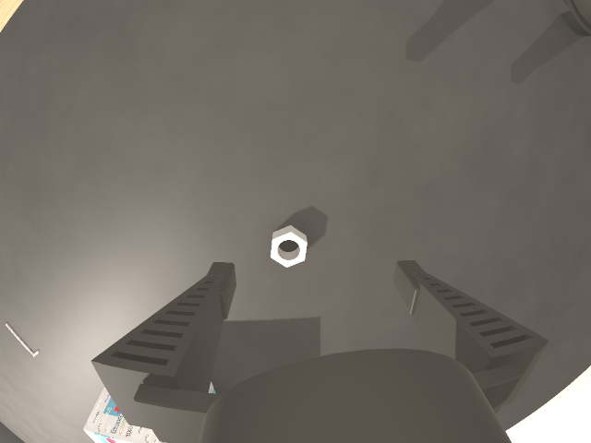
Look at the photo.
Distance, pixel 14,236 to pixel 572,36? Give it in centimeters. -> 63.1 centimeters
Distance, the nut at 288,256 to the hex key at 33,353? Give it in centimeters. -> 42.1 centimeters
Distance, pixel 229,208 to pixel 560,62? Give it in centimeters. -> 34.4 centimeters
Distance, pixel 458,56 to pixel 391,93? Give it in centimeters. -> 6.8 centimeters
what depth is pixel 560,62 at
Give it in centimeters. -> 17.3 centimeters
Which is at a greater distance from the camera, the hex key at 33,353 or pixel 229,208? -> The hex key at 33,353
